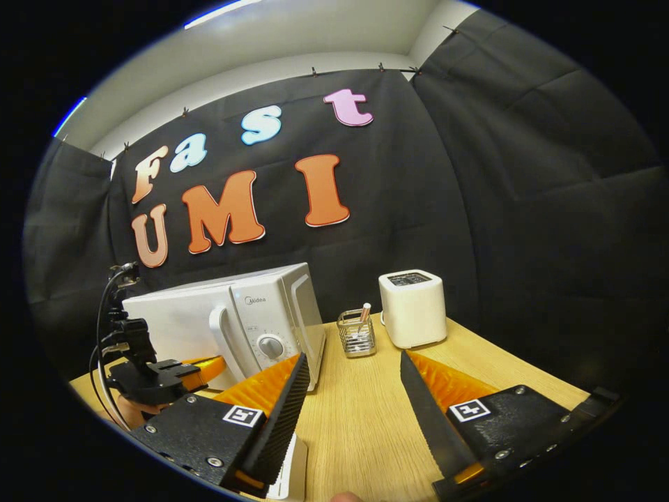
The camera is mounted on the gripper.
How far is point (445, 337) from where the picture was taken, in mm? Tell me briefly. In camera coordinates, point (445, 337) has a depth of 399 mm.
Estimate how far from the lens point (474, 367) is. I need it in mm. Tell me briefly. Point (474, 367) has a depth from the camera of 274 mm.
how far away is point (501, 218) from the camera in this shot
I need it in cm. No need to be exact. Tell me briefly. Point (501, 218) is at a depth of 58 cm.
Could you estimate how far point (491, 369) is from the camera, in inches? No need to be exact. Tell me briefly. From where the picture was taken, point (491, 369) is about 10 in away.
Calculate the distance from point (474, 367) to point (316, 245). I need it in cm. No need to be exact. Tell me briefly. As the crow flies, point (474, 367) to point (316, 245) is 63 cm.
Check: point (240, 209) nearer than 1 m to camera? Yes.
